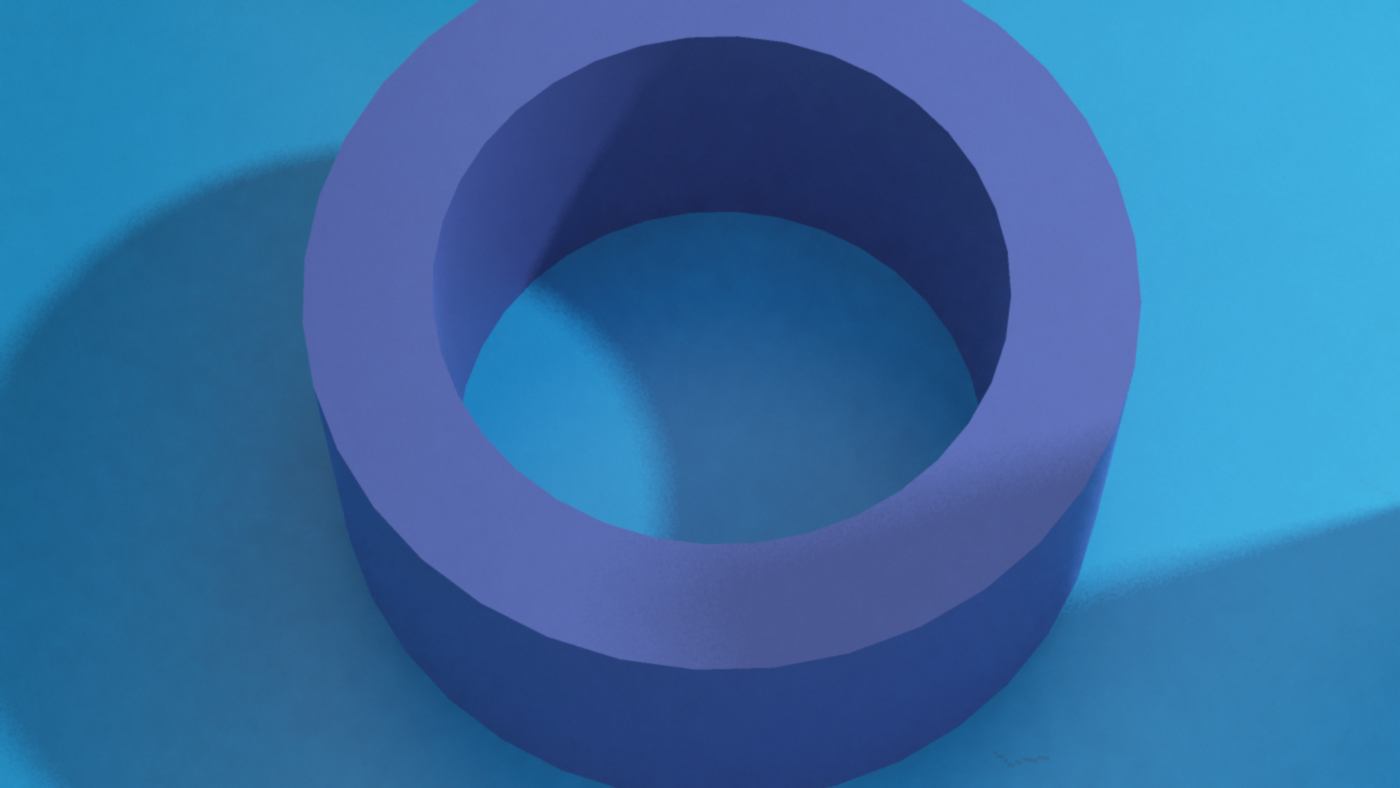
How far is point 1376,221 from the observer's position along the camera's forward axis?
0.489 metres

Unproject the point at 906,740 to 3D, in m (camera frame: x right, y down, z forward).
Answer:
(0.028, 0.047, 0.445)

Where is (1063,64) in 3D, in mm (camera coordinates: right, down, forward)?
(56, -50, 502)

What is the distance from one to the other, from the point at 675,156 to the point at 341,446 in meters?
0.081

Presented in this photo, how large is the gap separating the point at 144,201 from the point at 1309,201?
0.573ft

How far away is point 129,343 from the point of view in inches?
18.91

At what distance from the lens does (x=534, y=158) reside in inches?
17.96

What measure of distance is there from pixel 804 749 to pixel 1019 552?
0.043 m

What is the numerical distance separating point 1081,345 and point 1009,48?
0.046 meters

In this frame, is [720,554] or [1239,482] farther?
[1239,482]

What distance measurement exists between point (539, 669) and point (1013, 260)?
0.082m

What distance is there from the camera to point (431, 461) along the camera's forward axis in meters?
0.418

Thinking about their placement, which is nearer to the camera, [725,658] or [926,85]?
[725,658]

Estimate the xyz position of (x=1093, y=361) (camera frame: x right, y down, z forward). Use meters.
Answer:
(0.051, -0.004, 0.425)

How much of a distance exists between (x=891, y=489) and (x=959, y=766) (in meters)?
0.043

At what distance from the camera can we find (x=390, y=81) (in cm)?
44.4

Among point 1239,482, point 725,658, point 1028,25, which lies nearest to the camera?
point 725,658

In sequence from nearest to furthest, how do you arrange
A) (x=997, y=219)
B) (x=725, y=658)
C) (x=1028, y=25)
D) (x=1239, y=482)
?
(x=725, y=658)
(x=997, y=219)
(x=1239, y=482)
(x=1028, y=25)

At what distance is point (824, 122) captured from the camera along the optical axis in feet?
1.515

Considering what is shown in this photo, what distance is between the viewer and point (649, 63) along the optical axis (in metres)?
0.451

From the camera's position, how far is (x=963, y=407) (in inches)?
18.72

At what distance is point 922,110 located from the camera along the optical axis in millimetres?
442

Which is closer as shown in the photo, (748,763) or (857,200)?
(748,763)
